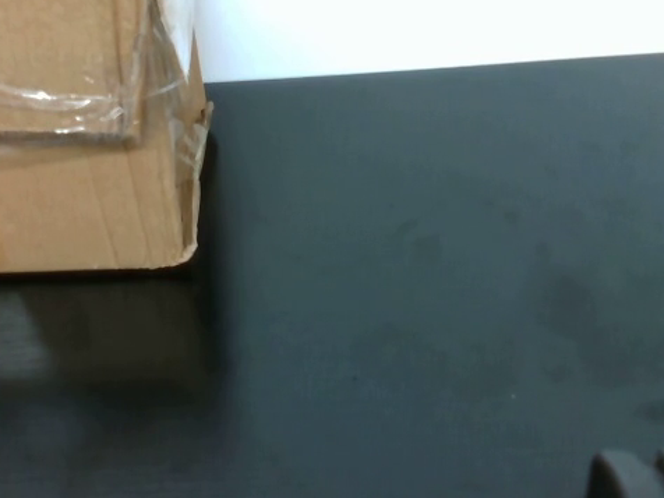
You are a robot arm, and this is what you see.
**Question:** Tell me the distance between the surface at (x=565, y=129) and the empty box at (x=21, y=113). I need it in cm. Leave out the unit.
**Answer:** 35.1

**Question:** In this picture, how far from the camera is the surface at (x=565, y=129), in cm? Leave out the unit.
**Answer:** 58.2

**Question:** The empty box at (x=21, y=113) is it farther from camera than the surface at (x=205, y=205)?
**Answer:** no

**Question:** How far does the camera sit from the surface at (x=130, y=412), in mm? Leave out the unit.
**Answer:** 396

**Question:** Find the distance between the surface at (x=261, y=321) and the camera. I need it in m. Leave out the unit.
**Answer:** 0.442

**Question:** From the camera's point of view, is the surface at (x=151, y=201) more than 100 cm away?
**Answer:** no

